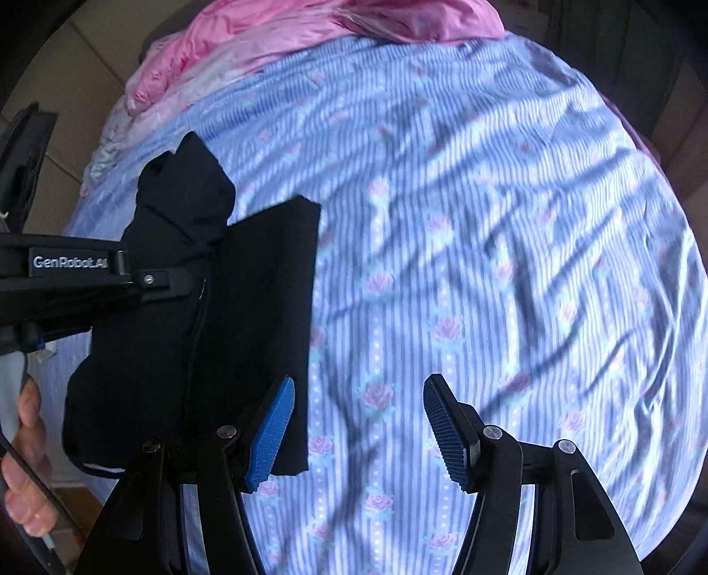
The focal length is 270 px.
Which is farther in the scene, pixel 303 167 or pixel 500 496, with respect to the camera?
pixel 303 167

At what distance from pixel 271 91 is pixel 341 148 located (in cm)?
18.0

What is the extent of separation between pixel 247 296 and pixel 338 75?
1.060 ft

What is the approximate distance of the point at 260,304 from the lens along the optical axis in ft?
0.67

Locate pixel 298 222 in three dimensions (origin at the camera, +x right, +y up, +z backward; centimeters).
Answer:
(-5.1, 7.0, -22.3)

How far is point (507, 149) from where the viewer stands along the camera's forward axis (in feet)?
0.66

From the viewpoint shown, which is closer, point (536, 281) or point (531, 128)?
point (536, 281)

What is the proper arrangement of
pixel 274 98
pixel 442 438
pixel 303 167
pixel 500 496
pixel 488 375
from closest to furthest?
pixel 500 496 < pixel 442 438 < pixel 488 375 < pixel 303 167 < pixel 274 98

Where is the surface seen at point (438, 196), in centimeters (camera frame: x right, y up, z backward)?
(6.6, 8.8, -20.4)

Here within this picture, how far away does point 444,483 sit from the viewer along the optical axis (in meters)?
0.15

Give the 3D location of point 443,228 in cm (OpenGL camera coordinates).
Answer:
(6.6, 5.8, -19.7)

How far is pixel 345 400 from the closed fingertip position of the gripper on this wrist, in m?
0.07

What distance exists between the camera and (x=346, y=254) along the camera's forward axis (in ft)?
0.69

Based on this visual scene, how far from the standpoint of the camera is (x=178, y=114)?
353mm

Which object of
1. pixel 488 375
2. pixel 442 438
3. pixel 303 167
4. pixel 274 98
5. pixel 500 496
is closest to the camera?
pixel 500 496

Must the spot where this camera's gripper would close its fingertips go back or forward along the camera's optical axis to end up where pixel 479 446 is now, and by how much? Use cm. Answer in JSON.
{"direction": "back", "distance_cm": 6.2}

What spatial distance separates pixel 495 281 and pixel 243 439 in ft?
0.60

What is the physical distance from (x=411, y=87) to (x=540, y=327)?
0.30 m

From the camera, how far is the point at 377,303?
19.7cm

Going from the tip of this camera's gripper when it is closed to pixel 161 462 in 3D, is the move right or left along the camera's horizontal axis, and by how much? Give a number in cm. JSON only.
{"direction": "left", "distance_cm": 5.8}

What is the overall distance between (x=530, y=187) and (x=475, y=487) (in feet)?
0.76

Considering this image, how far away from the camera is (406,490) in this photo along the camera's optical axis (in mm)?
159

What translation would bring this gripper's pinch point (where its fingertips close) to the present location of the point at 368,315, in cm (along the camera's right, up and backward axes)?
(0.7, 2.9, -6.6)

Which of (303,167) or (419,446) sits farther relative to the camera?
(303,167)

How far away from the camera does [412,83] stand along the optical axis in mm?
251

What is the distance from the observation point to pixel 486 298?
178 mm

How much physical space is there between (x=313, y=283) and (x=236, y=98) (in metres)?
0.36
